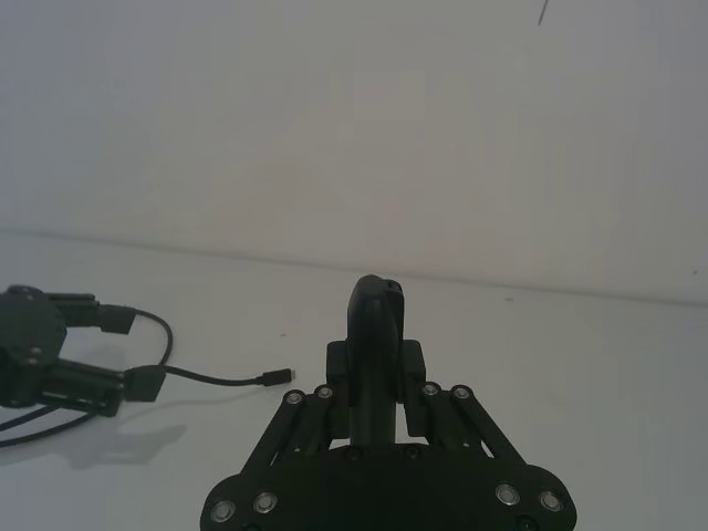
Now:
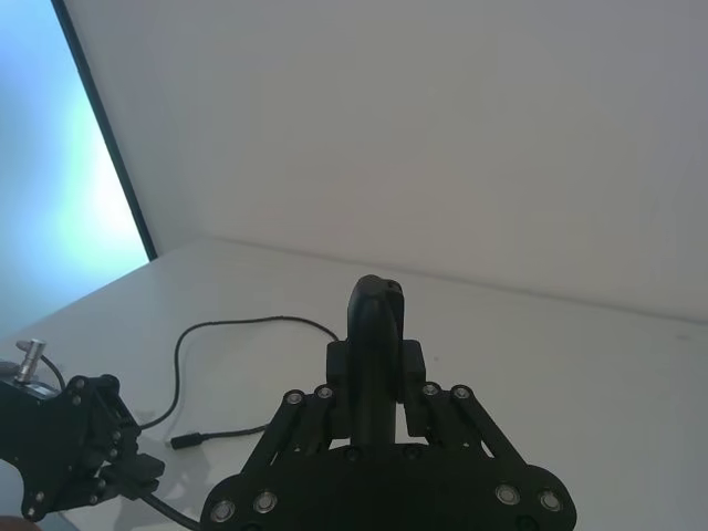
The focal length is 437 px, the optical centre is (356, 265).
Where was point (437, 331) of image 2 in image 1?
[285, 313]
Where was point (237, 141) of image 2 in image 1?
[43, 100]
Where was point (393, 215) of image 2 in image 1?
[237, 196]
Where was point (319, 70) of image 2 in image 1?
[152, 22]
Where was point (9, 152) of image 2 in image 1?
out of view
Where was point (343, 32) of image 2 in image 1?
out of view
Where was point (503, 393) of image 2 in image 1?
hidden
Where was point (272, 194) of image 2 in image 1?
[91, 170]
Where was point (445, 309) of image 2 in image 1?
[293, 292]
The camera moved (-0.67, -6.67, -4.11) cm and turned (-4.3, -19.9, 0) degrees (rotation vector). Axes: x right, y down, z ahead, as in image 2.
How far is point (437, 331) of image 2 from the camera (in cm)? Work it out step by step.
Match in image 1: (285, 313)
Lens distortion: small
With the camera's turn undone = (285, 313) rotated by (4.3, 19.9, 0) degrees = (438, 280)
Disparity in y = 280 - 331 = -51 px
Pixels from centre = 280 - 265 = 15 px
Depth = (focal length * move down - pixels from centre * move ahead) / disparity = (437 * (-6.67) - 15 * (-4.11)) / (-51) = (-2914.79 - (-61.65)) / (-51) = -2853.14 / (-51) = 55.9 cm
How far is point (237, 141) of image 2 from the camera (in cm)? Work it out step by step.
Match in image 1: (43, 100)
Lens distortion: small
With the camera's turn undone = (43, 100) rotated by (4.3, 19.9, 0) degrees = (228, 91)
Disparity in y = 91 - 141 = -50 px
Pixels from centre = 91 - 265 = -174 px
Depth = (focal length * move down - pixels from centre * move ahead) / disparity = (437 * (-6.67) - (-174) * (-4.11)) / (-50) = (-2914.79 - 715.14) / (-50) = -3629.93 / (-50) = 72.6 cm
